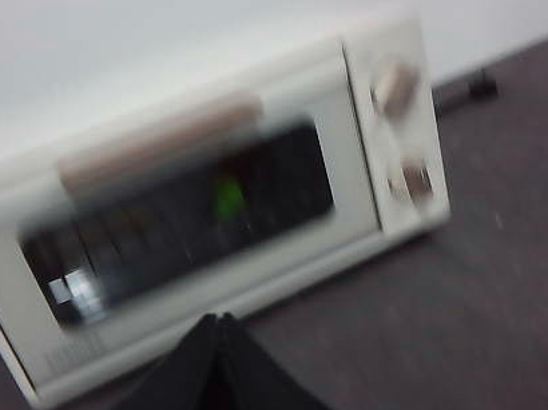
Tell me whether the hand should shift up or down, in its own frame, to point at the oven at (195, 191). down
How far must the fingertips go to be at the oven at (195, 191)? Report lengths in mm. 304 mm
